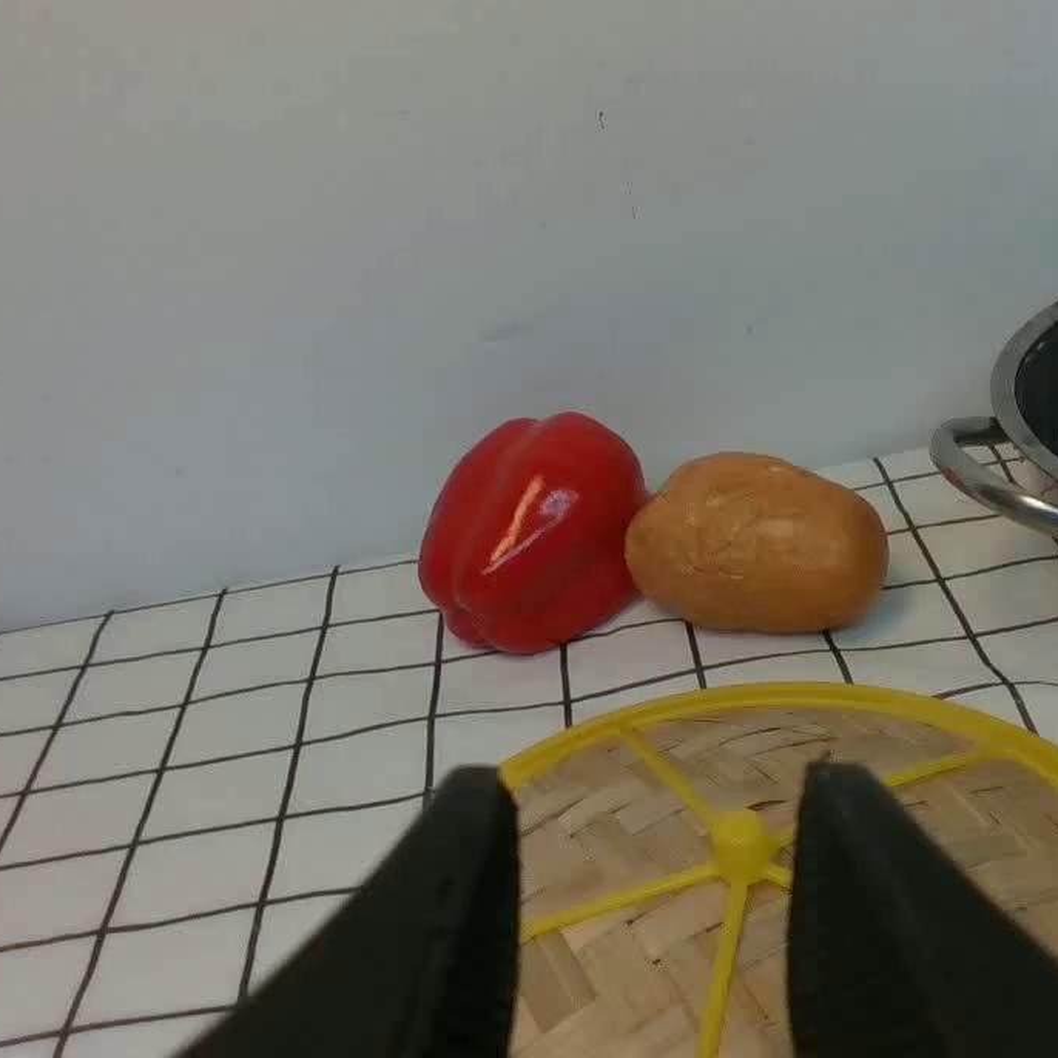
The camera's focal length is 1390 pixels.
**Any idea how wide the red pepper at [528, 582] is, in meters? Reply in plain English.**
The true width of the red pepper at [528, 582] is 0.071 m.

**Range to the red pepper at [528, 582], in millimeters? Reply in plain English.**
The red pepper at [528, 582] is at a depth of 489 mm.

